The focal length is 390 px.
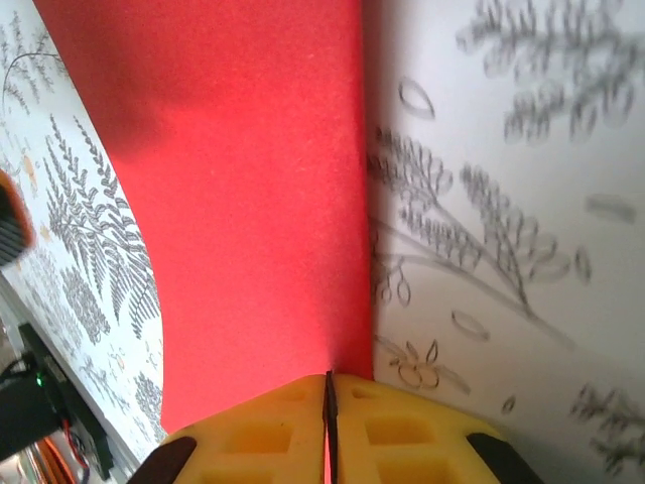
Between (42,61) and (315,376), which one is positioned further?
(42,61)

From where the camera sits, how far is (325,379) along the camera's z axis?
8.4cm

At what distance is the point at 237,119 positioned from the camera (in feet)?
0.276

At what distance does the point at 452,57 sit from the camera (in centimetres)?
5.3

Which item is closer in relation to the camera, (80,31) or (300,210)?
(300,210)

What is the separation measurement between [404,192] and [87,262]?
0.641ft

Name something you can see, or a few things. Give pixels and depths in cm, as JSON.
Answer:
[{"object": "red sheet", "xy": [252, 201], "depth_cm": 9.1}]

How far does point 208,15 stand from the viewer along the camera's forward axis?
0.256 feet

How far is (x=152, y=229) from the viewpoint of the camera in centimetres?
13.1

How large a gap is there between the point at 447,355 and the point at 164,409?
6.44 inches

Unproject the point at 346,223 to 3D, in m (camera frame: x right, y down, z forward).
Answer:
(0.004, -0.003, 0.074)

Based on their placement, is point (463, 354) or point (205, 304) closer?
point (463, 354)

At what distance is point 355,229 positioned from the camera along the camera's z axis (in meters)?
0.073

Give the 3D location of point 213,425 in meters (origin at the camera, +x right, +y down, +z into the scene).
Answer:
(-0.019, 0.031, 0.066)

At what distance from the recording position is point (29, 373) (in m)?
0.389

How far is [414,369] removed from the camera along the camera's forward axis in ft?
0.247

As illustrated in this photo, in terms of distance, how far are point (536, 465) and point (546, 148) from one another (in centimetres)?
5.1
